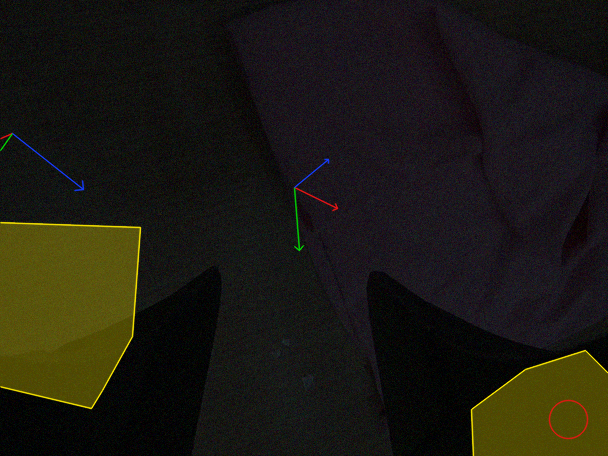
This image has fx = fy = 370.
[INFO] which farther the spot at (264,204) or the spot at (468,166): the spot at (468,166)
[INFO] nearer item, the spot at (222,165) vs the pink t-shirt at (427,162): the spot at (222,165)
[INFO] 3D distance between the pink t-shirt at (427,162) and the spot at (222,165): 117 millimeters
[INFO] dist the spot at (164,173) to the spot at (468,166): 184 millimeters
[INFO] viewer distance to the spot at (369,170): 208 millimeters
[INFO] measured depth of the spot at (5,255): 168 millimeters
